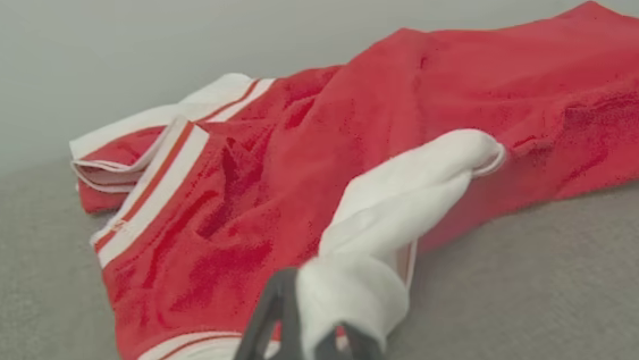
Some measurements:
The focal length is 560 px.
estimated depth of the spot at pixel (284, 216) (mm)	248
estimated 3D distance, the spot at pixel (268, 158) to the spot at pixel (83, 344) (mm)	125
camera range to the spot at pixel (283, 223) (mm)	245
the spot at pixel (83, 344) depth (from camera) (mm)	228
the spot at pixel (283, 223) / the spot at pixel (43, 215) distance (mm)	147
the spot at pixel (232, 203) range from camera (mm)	271
